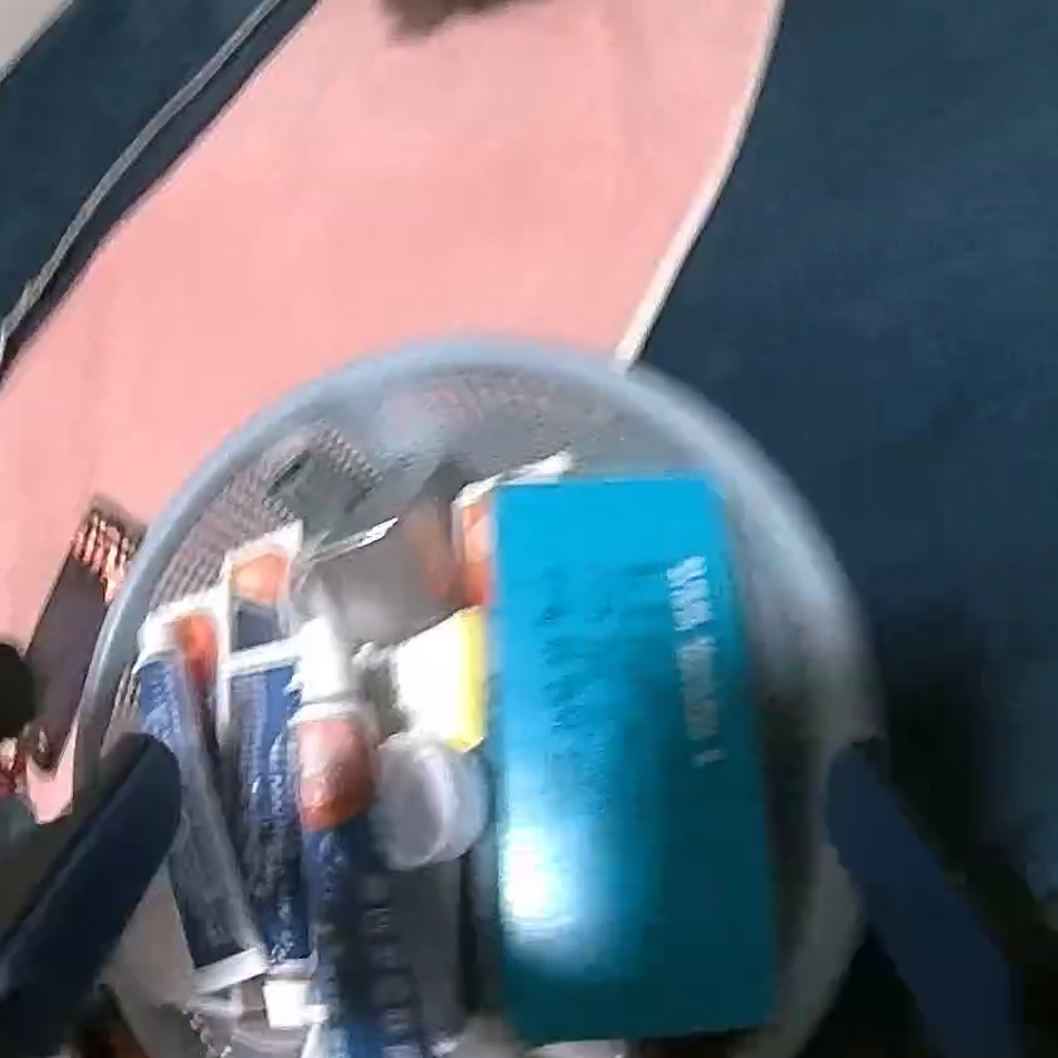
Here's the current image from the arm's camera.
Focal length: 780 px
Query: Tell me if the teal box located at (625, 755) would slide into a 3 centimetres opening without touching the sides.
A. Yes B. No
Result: B.
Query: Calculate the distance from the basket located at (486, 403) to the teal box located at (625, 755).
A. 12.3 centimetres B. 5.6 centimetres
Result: A.
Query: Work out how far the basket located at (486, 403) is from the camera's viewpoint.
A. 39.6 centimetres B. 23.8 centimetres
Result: B.
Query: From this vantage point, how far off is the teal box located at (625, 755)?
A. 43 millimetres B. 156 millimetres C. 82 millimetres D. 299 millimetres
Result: B.
